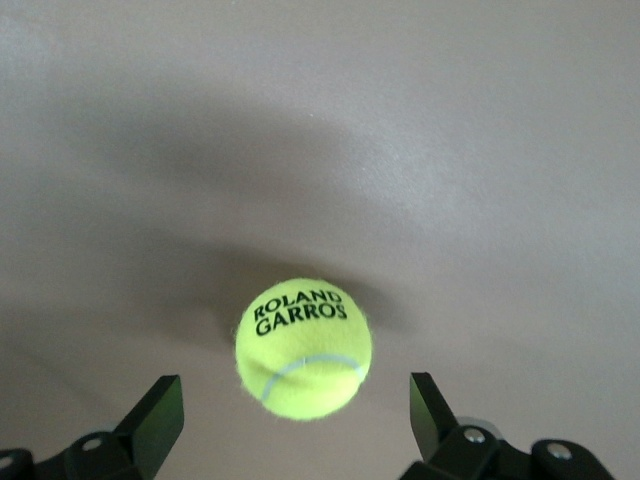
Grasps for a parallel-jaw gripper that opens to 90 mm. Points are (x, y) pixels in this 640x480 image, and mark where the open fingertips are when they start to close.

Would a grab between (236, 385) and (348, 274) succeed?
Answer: Yes

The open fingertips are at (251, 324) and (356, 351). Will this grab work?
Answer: No

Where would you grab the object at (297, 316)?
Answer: [[218, 343], [389, 341]]

